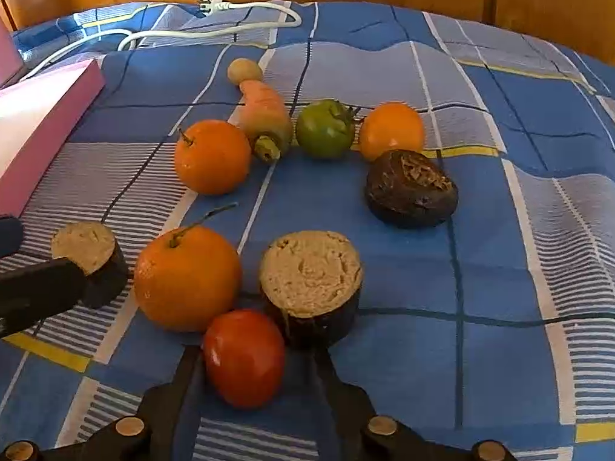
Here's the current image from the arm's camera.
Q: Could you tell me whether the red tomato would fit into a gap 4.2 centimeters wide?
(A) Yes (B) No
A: A
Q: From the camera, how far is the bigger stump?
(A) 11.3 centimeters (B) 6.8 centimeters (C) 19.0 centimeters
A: A
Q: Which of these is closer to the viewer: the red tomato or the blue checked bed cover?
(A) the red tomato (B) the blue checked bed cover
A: A
